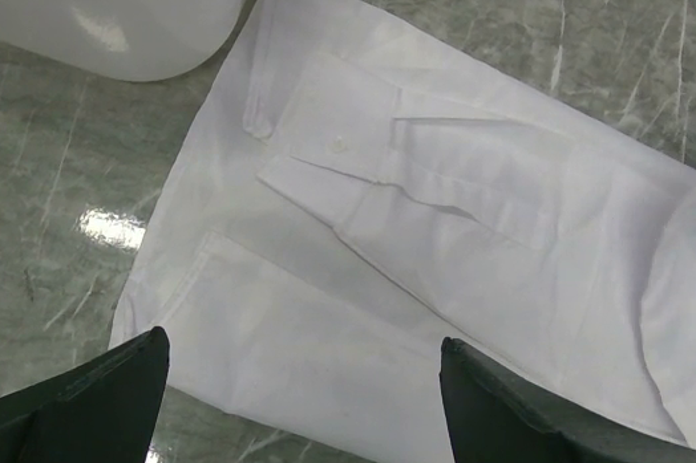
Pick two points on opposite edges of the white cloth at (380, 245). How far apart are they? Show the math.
Real size ≈ 32.5 cm
Endpoints: (180, 154), (643, 365)
Size in the image = √((643 - 180)² + (365 - 154)²) = 509 px
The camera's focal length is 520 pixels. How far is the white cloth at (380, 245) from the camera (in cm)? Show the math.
Distance = focal length · real size / size in the image = 520 · 32.5 / 509 = 33.2 cm
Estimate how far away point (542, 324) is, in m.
0.33
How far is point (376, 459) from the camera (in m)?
0.30
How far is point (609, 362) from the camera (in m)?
0.34
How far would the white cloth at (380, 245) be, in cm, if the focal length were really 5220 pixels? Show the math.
Distance = focal length · real size / size in the image = 5220 · 32.5 / 509 = 333.3 cm
